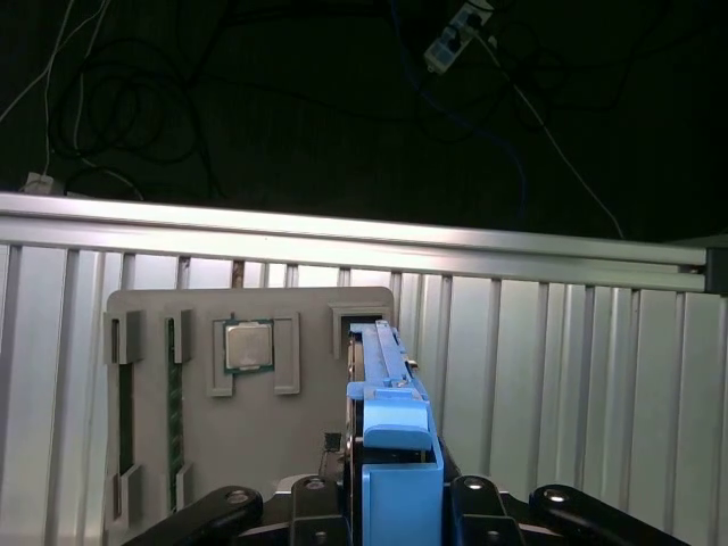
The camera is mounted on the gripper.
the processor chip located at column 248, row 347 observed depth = 321 mm.
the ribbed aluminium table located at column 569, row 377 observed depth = 362 mm.
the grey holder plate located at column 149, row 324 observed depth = 320 mm.
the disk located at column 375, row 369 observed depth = 162 mm.
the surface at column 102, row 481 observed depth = 326 mm.
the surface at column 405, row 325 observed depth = 350 mm.
